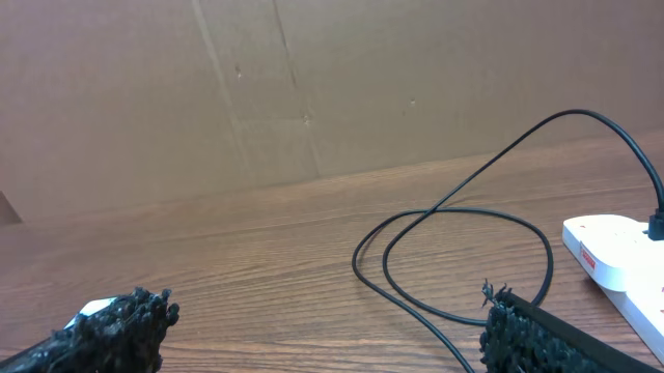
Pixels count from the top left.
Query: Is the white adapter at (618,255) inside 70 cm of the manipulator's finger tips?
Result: yes
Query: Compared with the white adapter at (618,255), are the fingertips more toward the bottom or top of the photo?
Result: bottom
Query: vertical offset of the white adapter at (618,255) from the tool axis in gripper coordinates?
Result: down: 8.9 cm
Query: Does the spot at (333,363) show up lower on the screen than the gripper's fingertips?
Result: yes
